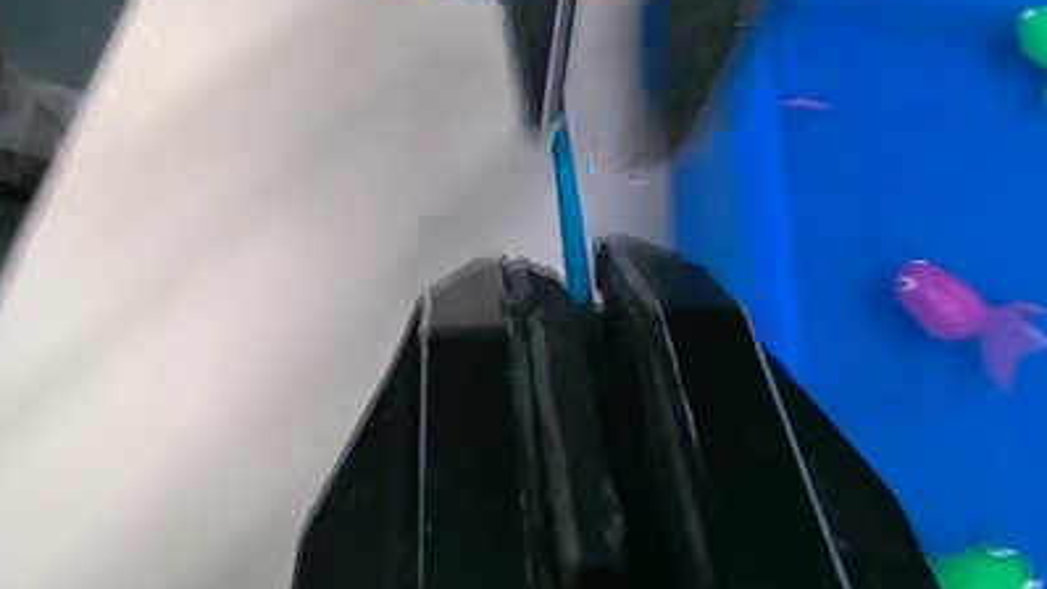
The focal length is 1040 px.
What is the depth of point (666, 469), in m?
0.065
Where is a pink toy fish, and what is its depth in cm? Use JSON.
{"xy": [943, 306], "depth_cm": 24.2}
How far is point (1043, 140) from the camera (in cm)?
29.7
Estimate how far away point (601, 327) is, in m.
0.082
